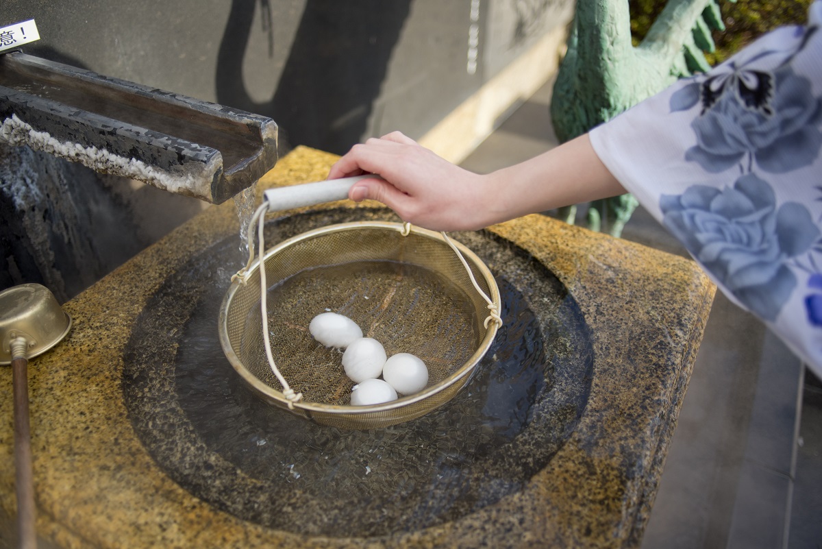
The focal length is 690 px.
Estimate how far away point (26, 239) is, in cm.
77.1
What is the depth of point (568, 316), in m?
0.672
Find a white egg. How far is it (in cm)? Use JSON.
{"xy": [333, 330], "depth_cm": 64.6}
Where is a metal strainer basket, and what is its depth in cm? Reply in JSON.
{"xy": [377, 301], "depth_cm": 71.8}
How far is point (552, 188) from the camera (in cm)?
52.8
